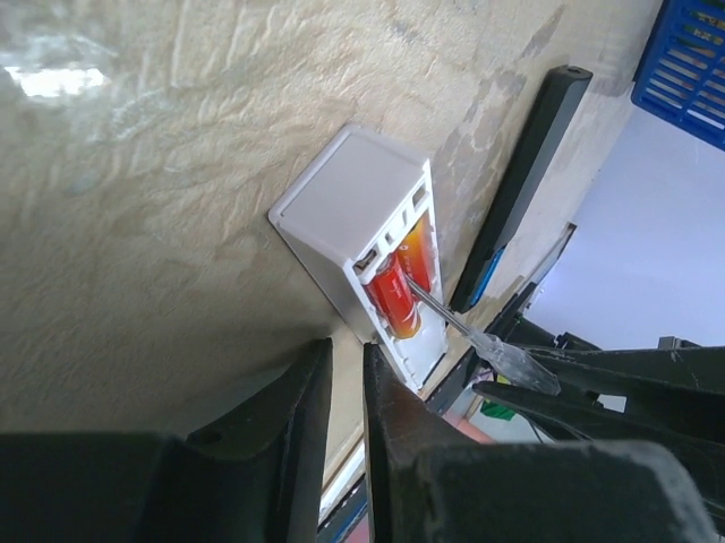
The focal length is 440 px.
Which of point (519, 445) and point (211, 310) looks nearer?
point (519, 445)

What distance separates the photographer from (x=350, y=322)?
0.481ft

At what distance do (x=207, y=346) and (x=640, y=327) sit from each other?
2.863 feet

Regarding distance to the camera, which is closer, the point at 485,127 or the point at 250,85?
the point at 250,85

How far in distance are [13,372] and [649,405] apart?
212 millimetres

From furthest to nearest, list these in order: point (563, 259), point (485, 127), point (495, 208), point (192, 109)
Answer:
1. point (563, 259)
2. point (495, 208)
3. point (485, 127)
4. point (192, 109)

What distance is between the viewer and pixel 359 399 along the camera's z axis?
0.227 metres

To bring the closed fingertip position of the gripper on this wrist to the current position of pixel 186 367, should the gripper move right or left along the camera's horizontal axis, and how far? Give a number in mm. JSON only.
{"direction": "left", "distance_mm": 32}

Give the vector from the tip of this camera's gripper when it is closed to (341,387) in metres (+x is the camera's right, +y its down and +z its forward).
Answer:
(-0.004, 0.024, 0.044)

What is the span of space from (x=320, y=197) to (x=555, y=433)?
0.567 feet

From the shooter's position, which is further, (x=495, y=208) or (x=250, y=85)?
(x=495, y=208)

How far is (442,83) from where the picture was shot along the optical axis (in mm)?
123

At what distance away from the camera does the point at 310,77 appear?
81 mm

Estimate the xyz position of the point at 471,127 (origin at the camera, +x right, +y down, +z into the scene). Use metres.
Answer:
(0.036, -0.053, 0.157)

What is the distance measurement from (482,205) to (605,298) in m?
0.694

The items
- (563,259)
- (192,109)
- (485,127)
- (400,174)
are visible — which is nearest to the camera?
(192,109)

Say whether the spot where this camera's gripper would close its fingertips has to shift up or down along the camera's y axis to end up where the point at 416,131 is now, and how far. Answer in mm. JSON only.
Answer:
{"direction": "up", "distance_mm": 65}

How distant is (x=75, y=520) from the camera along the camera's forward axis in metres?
0.029

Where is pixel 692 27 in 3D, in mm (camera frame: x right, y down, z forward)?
(256, -196, 346)

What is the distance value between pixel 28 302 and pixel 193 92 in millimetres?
37

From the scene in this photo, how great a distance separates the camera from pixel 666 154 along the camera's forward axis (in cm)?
63.6

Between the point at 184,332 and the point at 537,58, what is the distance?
0.550 ft

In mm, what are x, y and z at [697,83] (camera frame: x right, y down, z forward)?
(289, -169, 385)

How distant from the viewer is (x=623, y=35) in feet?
0.954

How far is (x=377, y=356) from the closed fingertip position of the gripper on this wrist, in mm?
28

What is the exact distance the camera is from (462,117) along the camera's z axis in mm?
146

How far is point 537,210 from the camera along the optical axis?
38.1 cm
